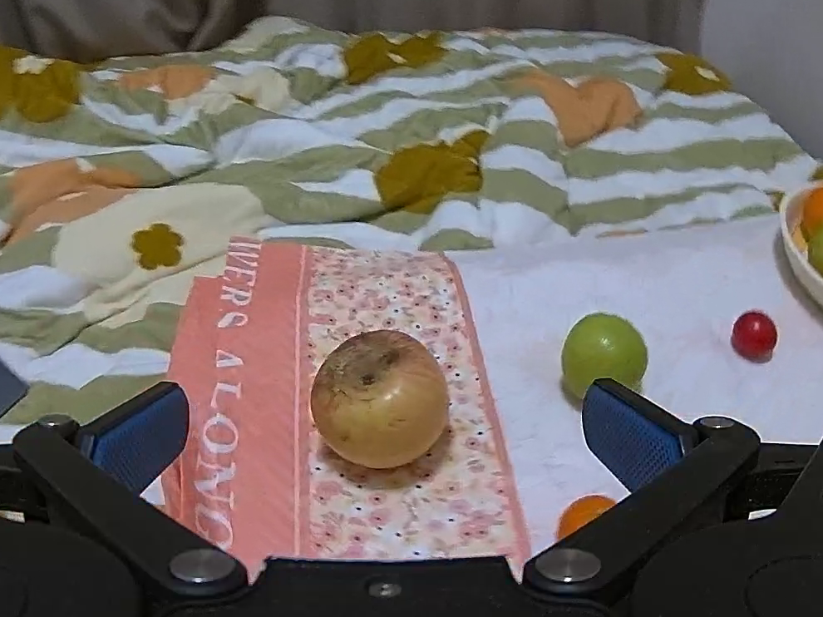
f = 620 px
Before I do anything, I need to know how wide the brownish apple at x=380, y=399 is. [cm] The brownish apple at x=380, y=399: about 7.0 centimeters.
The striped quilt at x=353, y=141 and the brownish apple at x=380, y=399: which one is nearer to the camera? The brownish apple, I think.
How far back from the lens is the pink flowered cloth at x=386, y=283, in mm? The camera is 447 millimeters from the pink flowered cloth at x=386, y=283.
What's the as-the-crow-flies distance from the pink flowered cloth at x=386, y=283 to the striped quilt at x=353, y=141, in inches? Around 21.1 inches.
